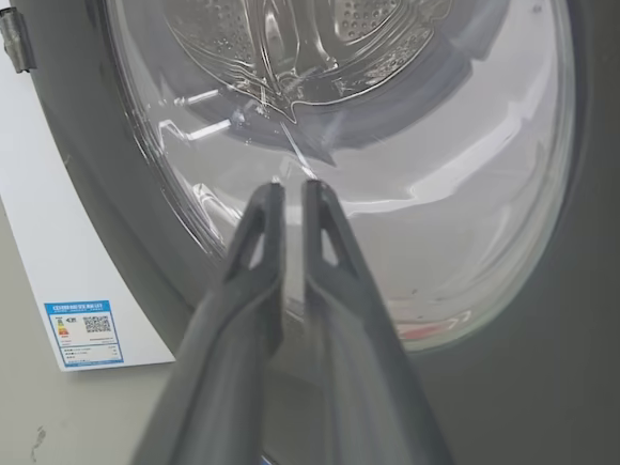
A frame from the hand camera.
| point column 20, row 425 depth value (mm) | 639 |
| viewer distance to point column 39, row 158 (mm) | 473 |
| distance point column 6, row 444 to point column 20, row 425 (mm) | 23 |
| range to point column 5, row 169 (mm) | 476 |
| camera range to point column 20, row 53 (mm) | 378 |
| range to point column 49, row 200 (mm) | 502 |
